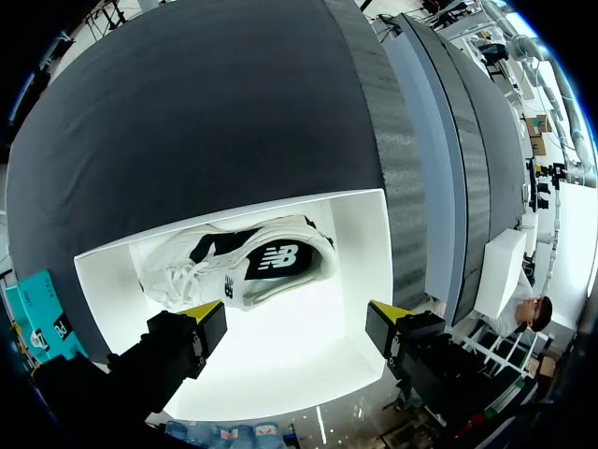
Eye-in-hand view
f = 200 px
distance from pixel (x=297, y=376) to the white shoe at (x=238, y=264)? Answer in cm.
25.6 cm.
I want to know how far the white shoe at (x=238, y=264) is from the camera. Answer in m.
0.195 m.
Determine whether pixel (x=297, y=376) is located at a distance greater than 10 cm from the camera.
Yes.
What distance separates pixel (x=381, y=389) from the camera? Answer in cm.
53.2 cm.
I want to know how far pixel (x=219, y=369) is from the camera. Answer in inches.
12.1 in.
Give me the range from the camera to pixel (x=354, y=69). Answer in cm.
30.6 cm.
